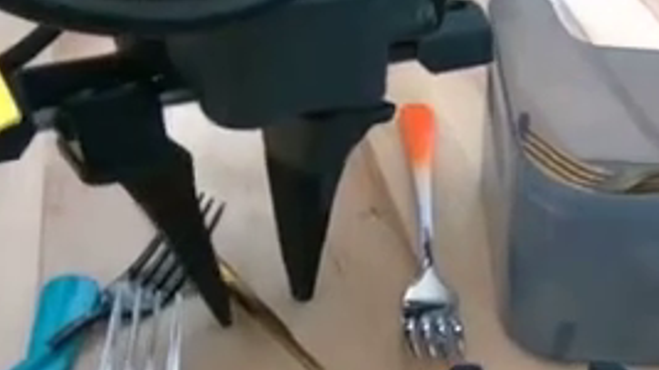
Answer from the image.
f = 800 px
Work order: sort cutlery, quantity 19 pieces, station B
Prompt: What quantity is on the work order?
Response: 19 pieces

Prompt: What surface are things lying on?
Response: They are lying on a light, wood-like surface.

Prompt: Depth-wise, the point at (608,11) or the orange-handled fork at (418,228): which comes first?
Response: The orange-handled fork at (418,228), it seems.

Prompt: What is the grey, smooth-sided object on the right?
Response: A plastic bin

Prompt: Give me the depth of the point at (354,230).
Response: It's about 33.0 centimetres away.

Prompt: Is the point at (169,161) nearer the camera than the point at (198,299), or is it the reverse?
Response: The point at (169,161).

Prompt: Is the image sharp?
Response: No, it looks soft and somewhat blurry.

